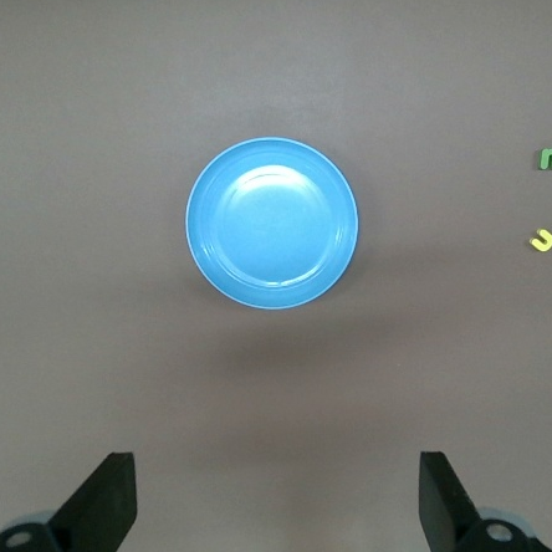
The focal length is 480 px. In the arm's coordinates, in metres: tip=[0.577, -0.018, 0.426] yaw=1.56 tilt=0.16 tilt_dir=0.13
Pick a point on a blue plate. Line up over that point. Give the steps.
Blue plate: pixel (271, 207)
Where the gripper would land: (293, 246)
Error right in the image ≈ -0.025 m
Error up in the image ≈ 0.048 m
Image right, in the arm's axes = (cos(yaw), sin(yaw)) = (cos(1.56), sin(1.56)) = (0.011, 1.000)
Image up, in the arm's axes = (-sin(yaw), cos(yaw)) = (-1.000, 0.011)
Move = error right × image right + error up × image up = -0.025 × (0.011, 1.000) + 0.048 × (-1.000, 0.011) = (-0.048, -0.024) m
New position = tip + move = (0.577, -0.018) + (-0.048, -0.024) = (0.529, -0.042) m
Length of the move = √((-0.048)² + (-0.024)²) = 0.054 m
Lined up to begin with (within 0.02 m)? 0.054 ≥ 0.02, so no
